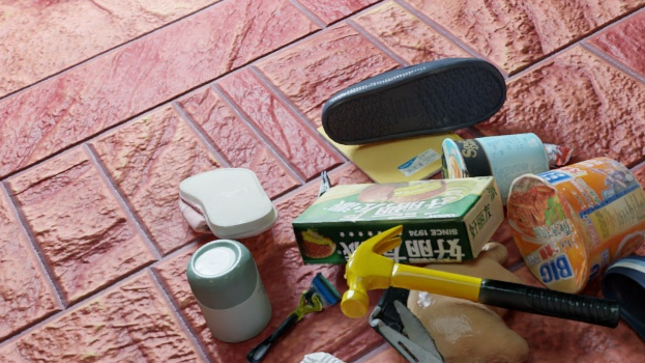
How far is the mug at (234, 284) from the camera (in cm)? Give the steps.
Edge pixels: (208, 242), (250, 338)
Actual size ≈ 12.8 cm
Size in the image = sqrt((250 - 208)^2 + (338 - 242)^2) = 105 px
Focal length ≈ 950 px
Depth = focal length * actual size / size in the image = 950 * 12.8 / 105 = 115.8 cm
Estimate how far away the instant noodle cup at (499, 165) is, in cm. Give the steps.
Edge pixels: (446, 172), (549, 164)
Actual size ≈ 13.5 cm
Size in the image = sqrt((549 - 446)^2 + (172 - 164)^2) = 103 px
Depth = focal length * actual size / size in the image = 950 * 13.5 / 103 = 124.5 cm
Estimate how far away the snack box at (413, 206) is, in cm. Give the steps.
Edge pixels: (293, 220), (501, 223)
Actual size ≈ 25.6 cm
Size in the image = sqrt((501 - 293)^2 + (223 - 220)^2) = 208 px
Depth = focal length * actual size / size in the image = 950 * 25.6 / 208 = 116.9 cm
